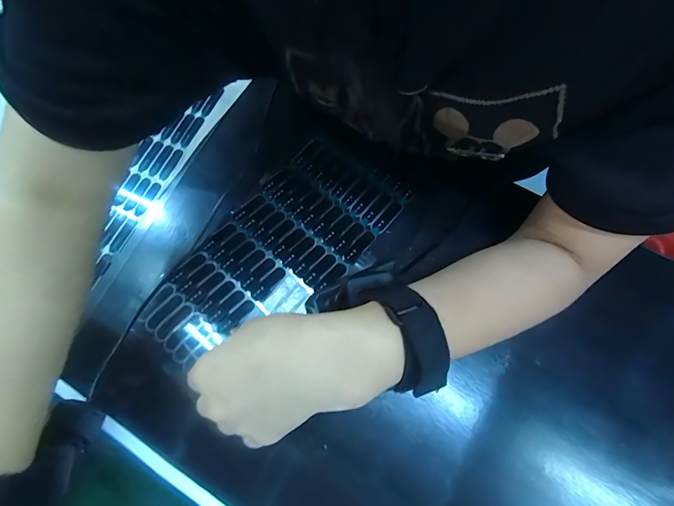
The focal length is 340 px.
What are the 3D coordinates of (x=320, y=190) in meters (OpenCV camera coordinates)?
(-0.017, -0.061, 0.334)

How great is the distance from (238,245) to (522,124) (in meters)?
0.246

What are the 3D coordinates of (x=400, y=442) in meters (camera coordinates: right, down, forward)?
(0.052, 0.153, 0.277)

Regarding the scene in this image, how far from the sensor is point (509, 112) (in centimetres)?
18.3

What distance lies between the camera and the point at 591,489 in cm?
25.5

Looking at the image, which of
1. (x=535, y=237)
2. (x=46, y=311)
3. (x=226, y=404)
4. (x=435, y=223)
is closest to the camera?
(x=226, y=404)

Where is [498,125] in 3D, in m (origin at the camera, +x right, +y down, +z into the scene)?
(0.092, -0.072, 0.193)

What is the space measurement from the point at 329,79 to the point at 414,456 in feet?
0.930

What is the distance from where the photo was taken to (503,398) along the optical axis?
277 mm

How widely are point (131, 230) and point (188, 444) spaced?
200mm

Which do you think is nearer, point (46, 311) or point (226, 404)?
point (226, 404)

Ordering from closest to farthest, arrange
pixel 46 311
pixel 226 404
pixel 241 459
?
1. pixel 226 404
2. pixel 46 311
3. pixel 241 459

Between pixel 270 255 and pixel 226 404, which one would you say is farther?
pixel 270 255

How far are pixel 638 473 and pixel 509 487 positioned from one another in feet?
0.318

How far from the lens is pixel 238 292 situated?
309 mm

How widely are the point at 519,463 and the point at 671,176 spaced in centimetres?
22.2

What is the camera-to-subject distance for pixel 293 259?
1.018 ft

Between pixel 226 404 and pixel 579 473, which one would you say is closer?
pixel 226 404

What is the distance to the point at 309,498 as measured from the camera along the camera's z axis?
0.867 feet

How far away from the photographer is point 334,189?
1.099ft

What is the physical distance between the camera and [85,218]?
0.731 feet

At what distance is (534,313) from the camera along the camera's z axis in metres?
0.226

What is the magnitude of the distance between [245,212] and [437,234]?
0.183 m
